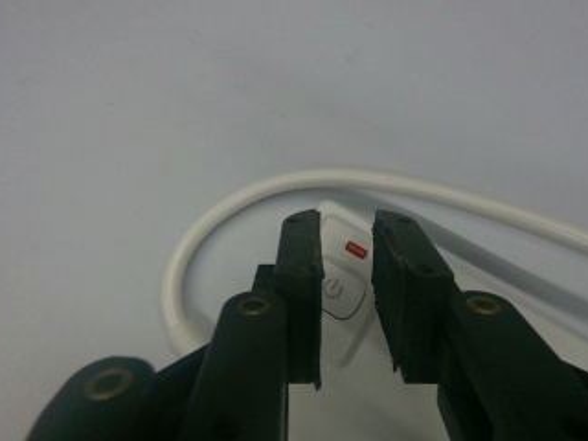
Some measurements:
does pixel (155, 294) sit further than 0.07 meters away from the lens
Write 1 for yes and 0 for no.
1
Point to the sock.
I can't tell, because I don't see any sock.
